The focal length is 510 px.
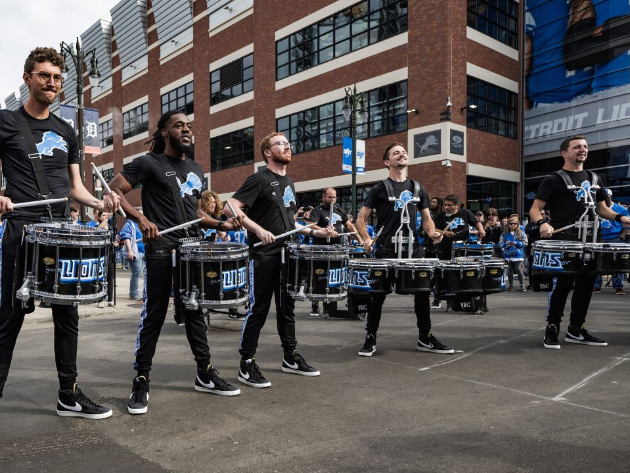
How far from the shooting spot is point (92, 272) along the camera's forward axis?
3272 millimetres

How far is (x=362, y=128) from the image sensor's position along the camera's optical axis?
22.4 meters

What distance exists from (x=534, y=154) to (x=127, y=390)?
876 inches

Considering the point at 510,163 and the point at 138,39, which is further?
the point at 138,39

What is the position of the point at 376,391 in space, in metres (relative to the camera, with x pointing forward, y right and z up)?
(4.33, 0.51, -1.30)

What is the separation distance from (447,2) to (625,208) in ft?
38.5

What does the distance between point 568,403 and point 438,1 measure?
18.7 metres

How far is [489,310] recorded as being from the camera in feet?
30.7

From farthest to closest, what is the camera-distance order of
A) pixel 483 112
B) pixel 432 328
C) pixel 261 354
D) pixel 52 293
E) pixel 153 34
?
pixel 153 34 → pixel 483 112 → pixel 432 328 → pixel 261 354 → pixel 52 293

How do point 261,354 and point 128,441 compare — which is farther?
point 261,354

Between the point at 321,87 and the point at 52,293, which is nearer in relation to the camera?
the point at 52,293

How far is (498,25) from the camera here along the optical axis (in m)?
22.1

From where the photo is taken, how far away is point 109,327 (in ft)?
25.3

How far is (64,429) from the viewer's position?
133 inches

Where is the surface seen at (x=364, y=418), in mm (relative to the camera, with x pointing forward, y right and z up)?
(3644, 352, -1295)

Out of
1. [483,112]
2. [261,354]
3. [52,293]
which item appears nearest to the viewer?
[52,293]

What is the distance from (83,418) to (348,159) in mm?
13958

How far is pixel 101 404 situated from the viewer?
393 cm

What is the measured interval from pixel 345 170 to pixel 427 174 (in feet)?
15.4

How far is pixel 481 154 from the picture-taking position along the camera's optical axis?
21338 mm

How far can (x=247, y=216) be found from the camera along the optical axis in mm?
4684

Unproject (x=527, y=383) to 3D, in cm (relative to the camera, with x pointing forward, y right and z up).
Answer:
(460, 185, -129)

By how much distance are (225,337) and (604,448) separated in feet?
15.9
